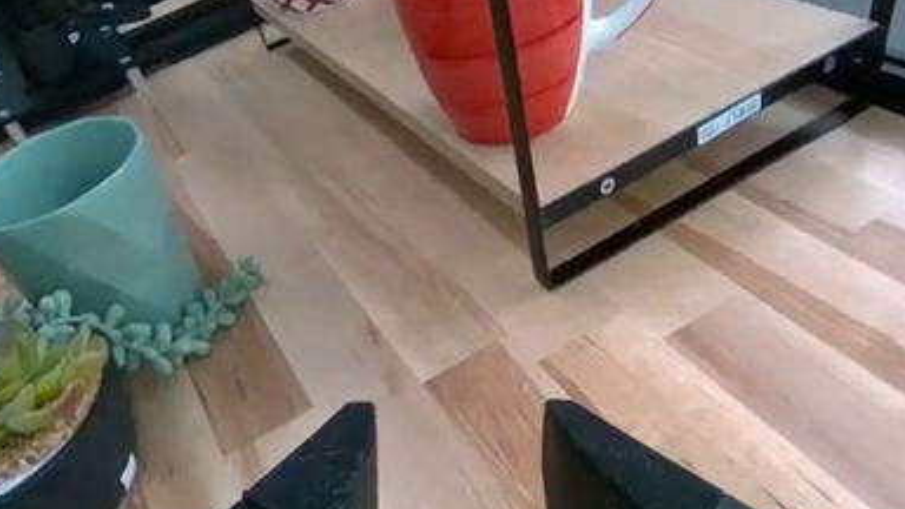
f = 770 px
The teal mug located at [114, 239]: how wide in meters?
0.078 meters
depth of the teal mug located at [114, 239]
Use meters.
0.333 meters
